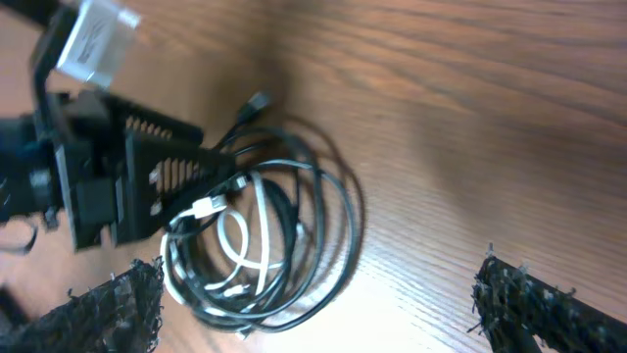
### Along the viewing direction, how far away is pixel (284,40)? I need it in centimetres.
27.9 cm

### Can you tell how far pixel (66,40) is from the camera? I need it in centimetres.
15.4 cm

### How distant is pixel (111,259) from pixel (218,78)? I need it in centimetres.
23.4 cm

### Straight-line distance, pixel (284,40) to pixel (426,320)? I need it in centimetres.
24.3 cm

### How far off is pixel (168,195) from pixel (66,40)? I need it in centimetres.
9.8 cm

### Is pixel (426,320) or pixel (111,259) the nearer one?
pixel (426,320)

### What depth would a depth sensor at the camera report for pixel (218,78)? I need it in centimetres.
31.0 cm

